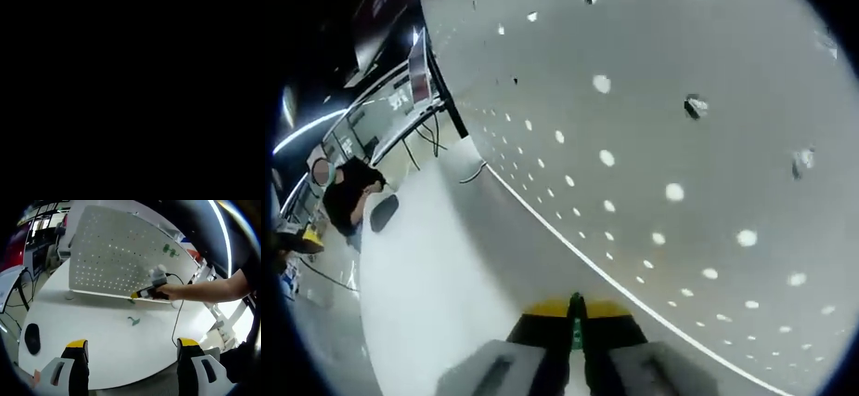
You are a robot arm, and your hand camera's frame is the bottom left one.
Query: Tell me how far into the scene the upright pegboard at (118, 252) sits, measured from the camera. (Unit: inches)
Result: ~11.4 in
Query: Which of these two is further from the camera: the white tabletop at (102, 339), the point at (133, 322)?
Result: the point at (133, 322)
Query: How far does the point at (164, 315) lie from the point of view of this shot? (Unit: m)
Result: ~0.478 m
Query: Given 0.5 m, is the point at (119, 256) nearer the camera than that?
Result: yes
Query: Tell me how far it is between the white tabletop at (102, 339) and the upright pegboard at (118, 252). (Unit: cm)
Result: ~30.7 cm
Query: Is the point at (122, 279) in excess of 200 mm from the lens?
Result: yes
